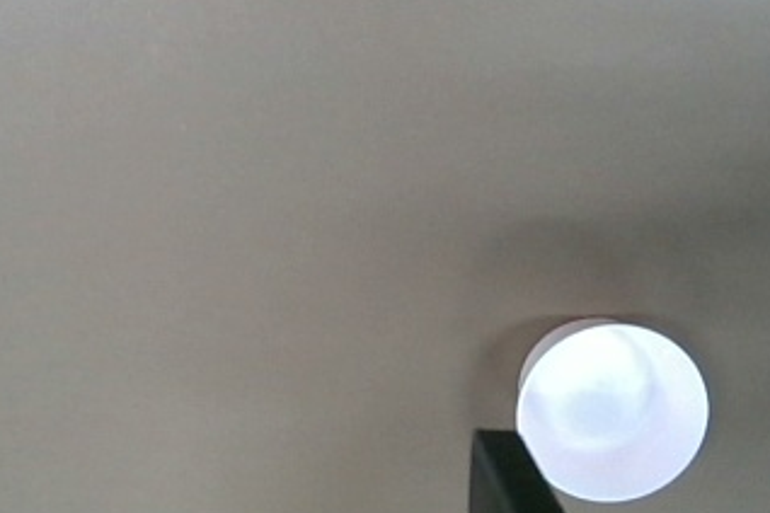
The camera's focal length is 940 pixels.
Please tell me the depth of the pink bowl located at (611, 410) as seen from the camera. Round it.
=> It's about 62 centimeters away.
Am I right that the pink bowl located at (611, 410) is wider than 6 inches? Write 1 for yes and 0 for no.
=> 0
